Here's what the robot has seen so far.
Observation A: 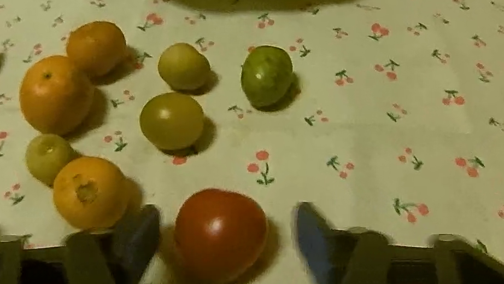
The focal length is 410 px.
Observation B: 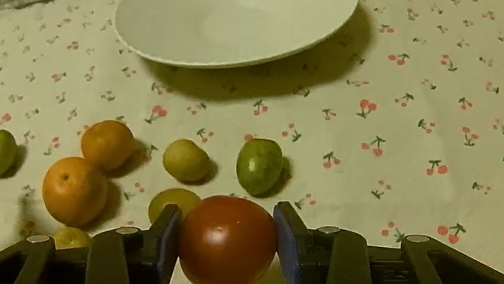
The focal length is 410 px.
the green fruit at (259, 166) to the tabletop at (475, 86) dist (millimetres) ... 185
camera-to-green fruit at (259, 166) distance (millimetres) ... 231
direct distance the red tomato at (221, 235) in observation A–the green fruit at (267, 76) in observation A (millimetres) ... 92
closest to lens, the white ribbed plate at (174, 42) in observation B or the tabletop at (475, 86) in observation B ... tabletop
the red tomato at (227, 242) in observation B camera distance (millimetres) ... 117
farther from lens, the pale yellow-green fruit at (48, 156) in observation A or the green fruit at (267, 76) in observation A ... green fruit
